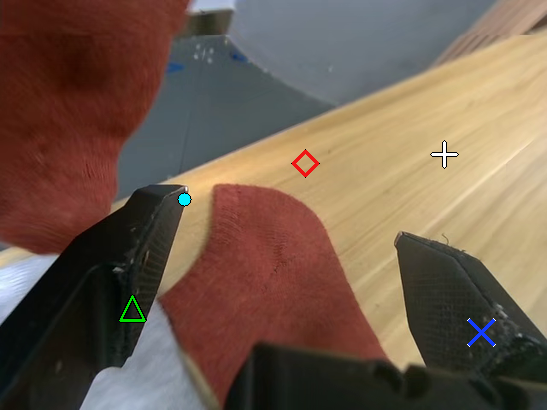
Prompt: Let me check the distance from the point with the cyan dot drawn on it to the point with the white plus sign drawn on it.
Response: approximately 9.0 inches

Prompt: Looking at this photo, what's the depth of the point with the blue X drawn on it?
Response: approximately 2.7 inches

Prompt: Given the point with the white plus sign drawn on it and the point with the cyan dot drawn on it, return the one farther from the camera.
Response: the point with the white plus sign drawn on it

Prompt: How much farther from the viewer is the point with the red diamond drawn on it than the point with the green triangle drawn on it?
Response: approximately 6.3 inches

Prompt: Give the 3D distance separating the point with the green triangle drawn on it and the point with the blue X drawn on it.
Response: approximately 2.8 inches

